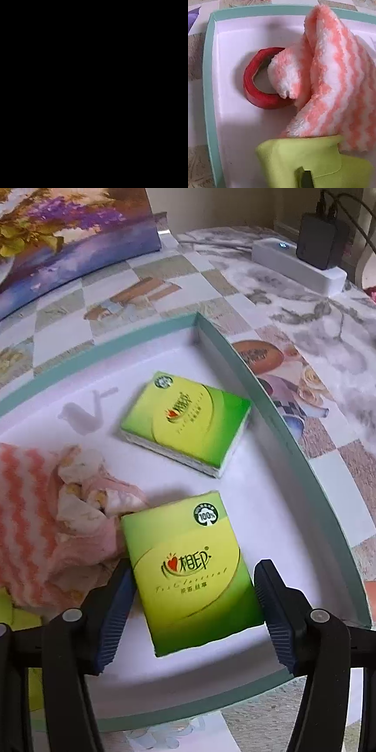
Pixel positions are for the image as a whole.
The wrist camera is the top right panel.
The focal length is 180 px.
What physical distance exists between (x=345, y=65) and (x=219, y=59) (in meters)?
0.113

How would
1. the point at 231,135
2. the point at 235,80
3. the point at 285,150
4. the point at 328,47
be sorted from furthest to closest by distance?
the point at 235,80
the point at 231,135
the point at 328,47
the point at 285,150

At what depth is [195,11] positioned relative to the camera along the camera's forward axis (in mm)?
147

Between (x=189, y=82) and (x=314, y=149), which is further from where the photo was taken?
(x=189, y=82)

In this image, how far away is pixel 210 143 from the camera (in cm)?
10.7

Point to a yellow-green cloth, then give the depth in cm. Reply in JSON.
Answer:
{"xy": [308, 160], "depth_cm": 11.0}

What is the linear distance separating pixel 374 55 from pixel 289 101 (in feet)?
0.444

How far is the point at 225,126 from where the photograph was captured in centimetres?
13.8

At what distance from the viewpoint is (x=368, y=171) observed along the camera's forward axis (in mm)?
130

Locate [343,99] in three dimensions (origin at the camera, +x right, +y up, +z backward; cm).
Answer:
(4.2, -0.3, -11.8)

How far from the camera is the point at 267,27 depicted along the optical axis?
186 millimetres

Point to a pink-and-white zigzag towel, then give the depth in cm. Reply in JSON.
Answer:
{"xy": [328, 82], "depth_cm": 11.0}

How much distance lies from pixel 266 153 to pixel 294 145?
20 mm

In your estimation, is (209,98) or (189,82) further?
(189,82)

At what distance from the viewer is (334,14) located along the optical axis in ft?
0.418

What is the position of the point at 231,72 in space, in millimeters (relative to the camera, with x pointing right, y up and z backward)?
(-46, 21, -159)

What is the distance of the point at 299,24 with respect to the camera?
0.192 m

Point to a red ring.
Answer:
[258, 85]

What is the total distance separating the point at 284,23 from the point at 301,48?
0.211 ft

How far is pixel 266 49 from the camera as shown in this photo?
15.5 cm
